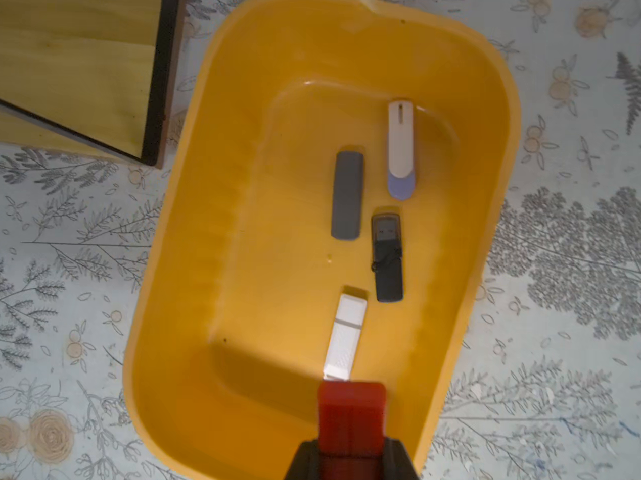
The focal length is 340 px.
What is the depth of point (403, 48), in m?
0.185
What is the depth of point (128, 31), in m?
0.245
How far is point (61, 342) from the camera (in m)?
0.261
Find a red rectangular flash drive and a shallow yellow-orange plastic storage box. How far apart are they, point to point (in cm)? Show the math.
Red rectangular flash drive: pixel (351, 413), depth ≈ 8.3 cm
Shallow yellow-orange plastic storage box: pixel (163, 298), depth ≈ 19.5 cm
Offset across the image ≈ 10.9 cm
Depth offset = 19.5 - 8.3 = 11.2 cm
Distance = sqrt(offset across the image^2 + depth offset^2) = sqrt(10.9^2 + 11.2^2) = 15.6 cm
